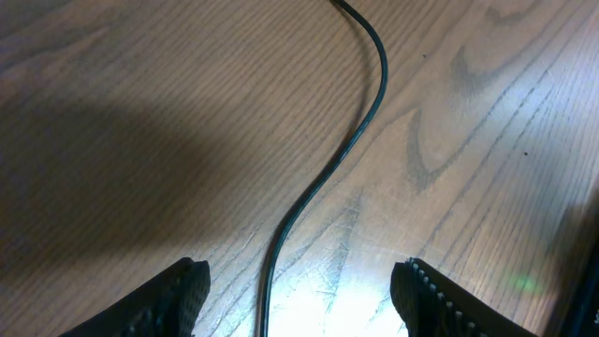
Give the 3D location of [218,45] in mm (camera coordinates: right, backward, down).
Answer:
(-53, -193, -79)

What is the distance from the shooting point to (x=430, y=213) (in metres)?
0.223

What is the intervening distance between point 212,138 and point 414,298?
0.141m

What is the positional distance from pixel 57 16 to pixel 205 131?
3.99 inches

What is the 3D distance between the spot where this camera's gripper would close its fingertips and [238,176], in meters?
0.102

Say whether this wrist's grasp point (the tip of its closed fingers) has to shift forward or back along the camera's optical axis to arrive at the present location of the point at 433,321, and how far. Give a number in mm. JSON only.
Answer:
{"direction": "back", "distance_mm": 19}

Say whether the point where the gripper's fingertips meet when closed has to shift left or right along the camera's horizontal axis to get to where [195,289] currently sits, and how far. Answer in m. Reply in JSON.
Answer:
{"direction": "left", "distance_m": 0.033}

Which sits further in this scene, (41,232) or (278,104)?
(278,104)

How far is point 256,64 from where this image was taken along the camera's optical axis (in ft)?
0.653

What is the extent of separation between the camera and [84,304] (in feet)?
0.503

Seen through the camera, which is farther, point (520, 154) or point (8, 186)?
point (520, 154)

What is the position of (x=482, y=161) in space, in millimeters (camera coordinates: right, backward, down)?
(147, -245, -6)

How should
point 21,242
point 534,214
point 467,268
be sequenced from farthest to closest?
point 534,214, point 467,268, point 21,242

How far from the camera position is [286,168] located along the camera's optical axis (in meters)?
0.195

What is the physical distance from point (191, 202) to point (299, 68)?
4.42 inches

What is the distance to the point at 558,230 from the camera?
0.260 metres

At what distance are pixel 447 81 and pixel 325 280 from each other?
18.3 centimetres

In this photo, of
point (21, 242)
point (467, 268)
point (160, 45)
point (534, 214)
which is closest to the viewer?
point (21, 242)

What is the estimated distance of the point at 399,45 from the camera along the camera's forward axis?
0.236 meters

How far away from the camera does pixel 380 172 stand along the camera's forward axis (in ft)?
0.706

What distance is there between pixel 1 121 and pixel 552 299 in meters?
0.393

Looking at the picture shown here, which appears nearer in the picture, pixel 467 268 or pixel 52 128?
pixel 52 128

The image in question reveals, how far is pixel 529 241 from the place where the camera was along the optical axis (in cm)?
24.8

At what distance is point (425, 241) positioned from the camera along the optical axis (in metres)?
0.218

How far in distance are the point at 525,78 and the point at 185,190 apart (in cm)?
30.3

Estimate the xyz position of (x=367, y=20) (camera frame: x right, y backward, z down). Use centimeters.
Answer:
(5.0, -23.0, -11.3)

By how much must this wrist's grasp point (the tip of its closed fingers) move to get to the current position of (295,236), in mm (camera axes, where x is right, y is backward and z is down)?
(-3, -96, 8)
